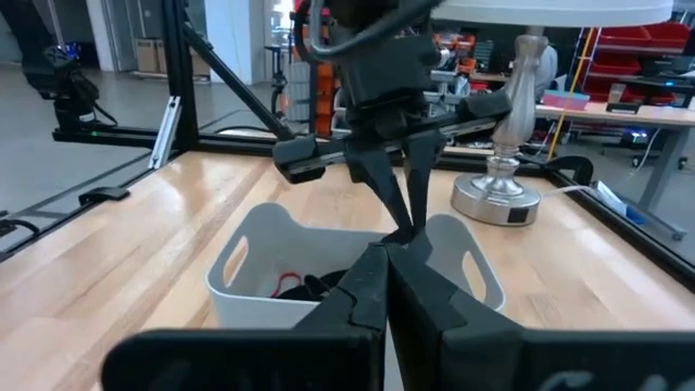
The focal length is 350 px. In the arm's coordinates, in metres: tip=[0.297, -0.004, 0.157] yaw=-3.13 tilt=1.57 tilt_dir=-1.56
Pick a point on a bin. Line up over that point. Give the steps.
Bin: at (443, 248)
Where the gripper would land: below the image
Offset right in the image ~ 0.078 m
Offset up in the image ~ 0.180 m
Image right, in the arm's axes = (cos(yaw), sin(yaw)) = (cos(-3.13), sin(-3.13)) = (-1.000, -0.012)
Image up, in the arm's axes = (-sin(yaw), cos(yaw)) = (0.012, -1.000)
Move = offset right * image right + offset up * image up = 0.078 * (-1.000, -0.012) + 0.180 * (0.012, -1.000) = (-0.076, -0.181) m
New position = tip + move = (0.297, -0.004) + (-0.076, -0.181) = (0.221, -0.185) m
Distance to move = sqrt((-0.076)**2 + (-0.181)**2) = 0.196 m
Lined up to begin with (within 0.02 m)? 0.196 >= 0.02, so no
